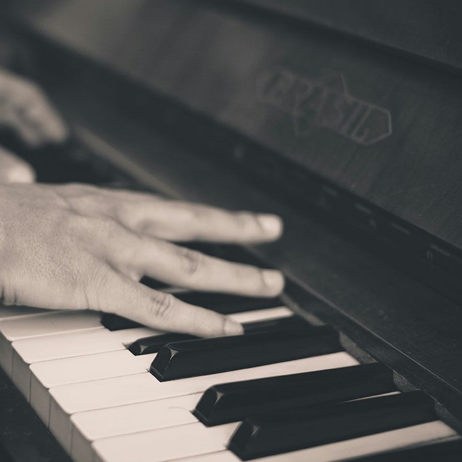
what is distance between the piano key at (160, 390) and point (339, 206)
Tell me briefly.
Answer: Just about 16.6 centimeters.
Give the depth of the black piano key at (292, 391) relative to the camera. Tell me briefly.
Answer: Approximately 46.3 centimeters.
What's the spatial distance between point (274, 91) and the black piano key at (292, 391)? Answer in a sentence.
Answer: My estimate is 21.3 centimeters.
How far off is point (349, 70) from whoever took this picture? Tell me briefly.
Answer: Maybe 57.1 centimeters.
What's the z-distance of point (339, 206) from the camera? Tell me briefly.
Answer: Roughly 56.5 centimeters from the viewpoint.
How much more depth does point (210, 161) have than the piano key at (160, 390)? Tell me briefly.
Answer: 20.5 centimeters.
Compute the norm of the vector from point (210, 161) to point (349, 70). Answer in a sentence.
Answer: It's about 12.8 centimeters.
